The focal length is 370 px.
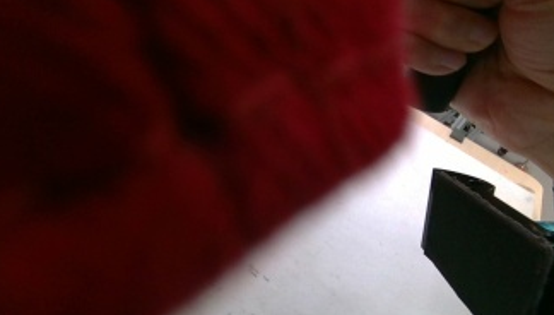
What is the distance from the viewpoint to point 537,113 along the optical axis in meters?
0.134

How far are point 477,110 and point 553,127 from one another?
3.5 centimetres

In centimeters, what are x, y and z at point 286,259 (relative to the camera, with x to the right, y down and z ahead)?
(0.6, 7.0, 25.1)

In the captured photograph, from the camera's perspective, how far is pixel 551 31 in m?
0.105

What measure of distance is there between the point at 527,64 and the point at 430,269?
211 mm

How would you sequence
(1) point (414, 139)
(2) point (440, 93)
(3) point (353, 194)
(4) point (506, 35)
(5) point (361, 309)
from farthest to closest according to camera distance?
(1) point (414, 139) → (3) point (353, 194) → (5) point (361, 309) → (2) point (440, 93) → (4) point (506, 35)

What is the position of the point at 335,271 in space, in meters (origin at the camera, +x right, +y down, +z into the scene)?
(0.041, 0.080, 0.258)

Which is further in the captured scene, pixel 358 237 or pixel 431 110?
pixel 358 237

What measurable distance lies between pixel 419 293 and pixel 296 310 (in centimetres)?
10.3

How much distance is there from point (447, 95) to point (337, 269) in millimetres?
143

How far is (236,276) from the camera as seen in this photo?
0.227m

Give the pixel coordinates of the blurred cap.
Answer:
(110, 154)

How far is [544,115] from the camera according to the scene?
132 mm

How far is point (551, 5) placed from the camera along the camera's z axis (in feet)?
0.330

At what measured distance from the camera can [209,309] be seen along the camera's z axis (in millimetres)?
204

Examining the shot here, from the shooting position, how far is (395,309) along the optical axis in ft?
0.820

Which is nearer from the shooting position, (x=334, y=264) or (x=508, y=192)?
(x=334, y=264)

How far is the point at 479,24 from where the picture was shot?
0.129 meters
